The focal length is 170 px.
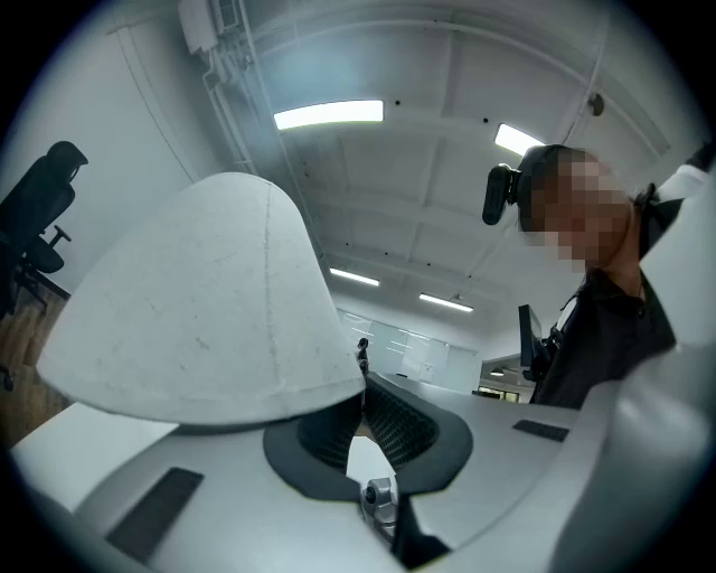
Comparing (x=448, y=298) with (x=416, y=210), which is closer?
(x=416, y=210)

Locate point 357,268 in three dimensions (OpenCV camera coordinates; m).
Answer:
(-0.085, -0.572, 4.883)

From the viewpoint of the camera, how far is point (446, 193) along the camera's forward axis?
235.0 cm

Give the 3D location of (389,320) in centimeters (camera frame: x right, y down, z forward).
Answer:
(81.3, 91.2, 456.5)

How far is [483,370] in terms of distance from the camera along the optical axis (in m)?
5.233

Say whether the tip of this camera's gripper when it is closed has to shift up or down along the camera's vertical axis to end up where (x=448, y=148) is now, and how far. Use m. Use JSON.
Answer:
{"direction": "up", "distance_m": 1.942}

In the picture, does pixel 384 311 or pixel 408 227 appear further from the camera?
pixel 384 311

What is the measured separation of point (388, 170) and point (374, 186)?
41.8cm

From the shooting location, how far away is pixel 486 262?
316.2cm

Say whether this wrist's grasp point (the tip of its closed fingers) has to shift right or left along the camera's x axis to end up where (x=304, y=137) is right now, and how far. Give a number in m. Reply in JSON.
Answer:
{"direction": "left", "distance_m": 0.944}

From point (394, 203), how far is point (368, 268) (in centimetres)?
213.6

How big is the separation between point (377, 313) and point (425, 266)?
1.814 metres

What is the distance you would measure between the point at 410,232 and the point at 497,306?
326.0 centimetres

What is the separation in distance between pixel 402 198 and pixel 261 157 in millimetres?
2596

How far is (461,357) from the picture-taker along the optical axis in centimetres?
391.1

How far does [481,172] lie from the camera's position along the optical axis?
1.827 meters

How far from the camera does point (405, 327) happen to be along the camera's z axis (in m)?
4.437

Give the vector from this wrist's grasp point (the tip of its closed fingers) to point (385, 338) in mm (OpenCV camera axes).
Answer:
(659, 1308, 4264)

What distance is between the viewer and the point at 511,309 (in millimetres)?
3314

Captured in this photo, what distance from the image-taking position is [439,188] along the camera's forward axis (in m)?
2.345

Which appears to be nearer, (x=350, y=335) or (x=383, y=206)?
(x=383, y=206)

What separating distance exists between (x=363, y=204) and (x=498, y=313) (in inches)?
172.95

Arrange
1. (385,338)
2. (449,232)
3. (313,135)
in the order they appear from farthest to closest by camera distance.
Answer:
(385,338) → (449,232) → (313,135)

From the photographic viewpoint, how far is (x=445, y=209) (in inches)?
102.88

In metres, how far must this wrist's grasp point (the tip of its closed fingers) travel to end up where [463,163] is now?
2.880

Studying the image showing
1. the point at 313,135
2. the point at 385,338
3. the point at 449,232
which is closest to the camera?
the point at 313,135

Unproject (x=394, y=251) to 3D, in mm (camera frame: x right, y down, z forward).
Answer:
(835, -897, 4056)
